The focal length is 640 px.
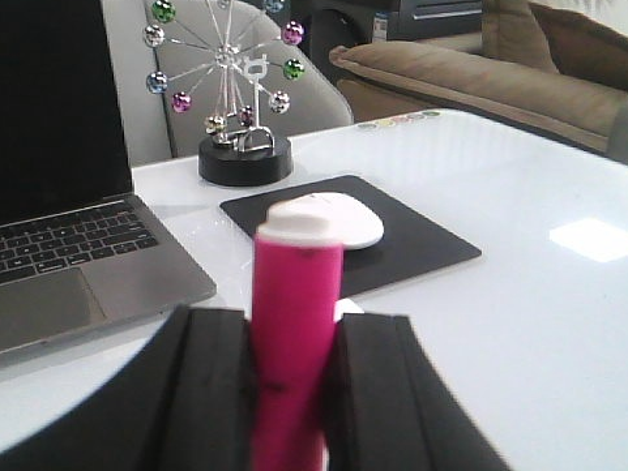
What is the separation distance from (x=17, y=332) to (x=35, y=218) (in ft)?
0.591

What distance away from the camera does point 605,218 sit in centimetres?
61.6

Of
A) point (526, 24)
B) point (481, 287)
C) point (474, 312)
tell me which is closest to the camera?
point (474, 312)

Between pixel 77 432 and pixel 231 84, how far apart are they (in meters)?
0.623

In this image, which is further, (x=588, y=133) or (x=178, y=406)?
(x=588, y=133)

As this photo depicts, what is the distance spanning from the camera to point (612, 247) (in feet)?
1.857

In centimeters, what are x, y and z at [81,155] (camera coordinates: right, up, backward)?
(-22.0, 7.6, -60.0)

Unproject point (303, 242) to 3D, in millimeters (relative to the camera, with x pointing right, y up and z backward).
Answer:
(-2, -1, -102)

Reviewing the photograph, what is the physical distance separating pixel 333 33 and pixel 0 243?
1652mm

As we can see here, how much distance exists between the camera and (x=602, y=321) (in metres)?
0.467

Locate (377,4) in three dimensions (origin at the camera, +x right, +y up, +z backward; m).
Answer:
(0.187, 0.677, -1.866)

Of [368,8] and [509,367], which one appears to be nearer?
[509,367]

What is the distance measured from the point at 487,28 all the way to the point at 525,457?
1.554 m

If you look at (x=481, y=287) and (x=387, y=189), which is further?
(x=387, y=189)

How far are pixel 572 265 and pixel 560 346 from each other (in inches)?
4.65

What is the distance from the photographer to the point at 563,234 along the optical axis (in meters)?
0.588

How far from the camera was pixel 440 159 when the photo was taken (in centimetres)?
75.4

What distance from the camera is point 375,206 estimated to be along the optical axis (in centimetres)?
63.2

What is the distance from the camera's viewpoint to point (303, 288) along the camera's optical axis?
0.104 m

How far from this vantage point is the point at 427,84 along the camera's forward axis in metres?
1.495

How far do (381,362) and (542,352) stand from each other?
36.8cm

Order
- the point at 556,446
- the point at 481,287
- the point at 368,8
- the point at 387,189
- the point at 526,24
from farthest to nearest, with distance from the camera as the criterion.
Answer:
1. the point at 368,8
2. the point at 526,24
3. the point at 387,189
4. the point at 481,287
5. the point at 556,446

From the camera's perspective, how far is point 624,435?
0.370 m
